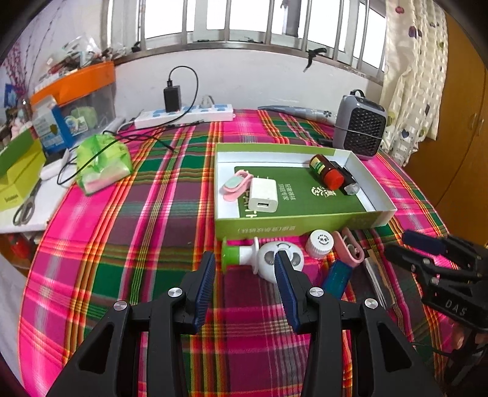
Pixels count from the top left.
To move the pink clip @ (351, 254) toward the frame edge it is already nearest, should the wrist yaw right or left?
Left

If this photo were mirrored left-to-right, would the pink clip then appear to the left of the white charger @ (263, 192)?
Yes

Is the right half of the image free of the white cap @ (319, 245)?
No

